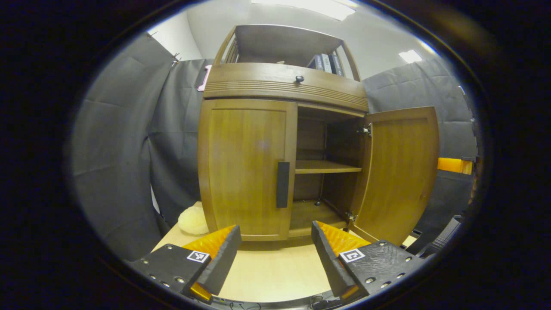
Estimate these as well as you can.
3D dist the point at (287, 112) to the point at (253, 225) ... 431 millimeters
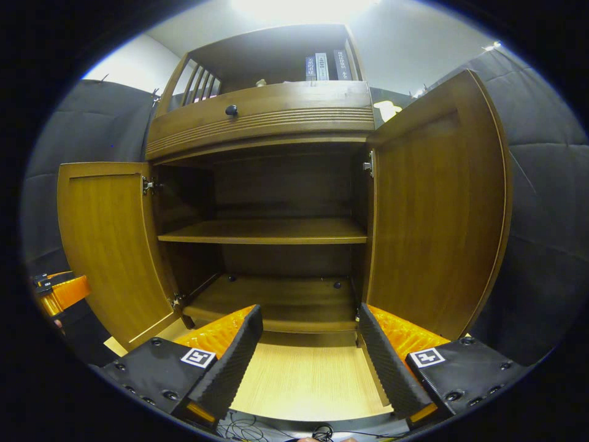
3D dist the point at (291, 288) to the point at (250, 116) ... 620 millimeters
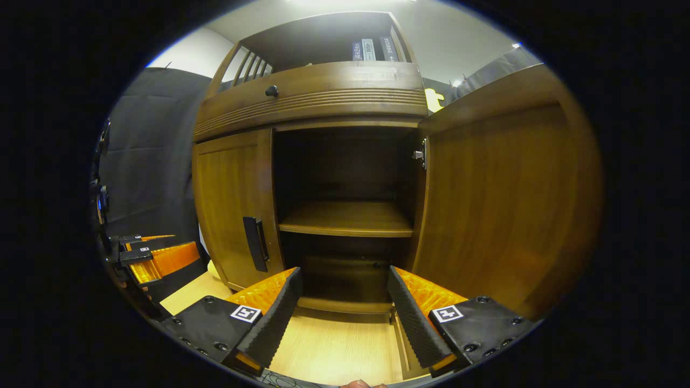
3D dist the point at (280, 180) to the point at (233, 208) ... 132 millimeters
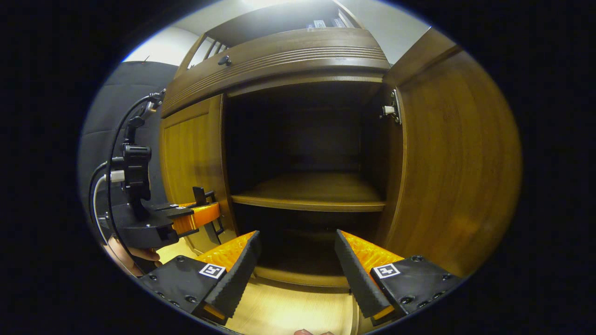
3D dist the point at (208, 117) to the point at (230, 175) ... 130 millimeters
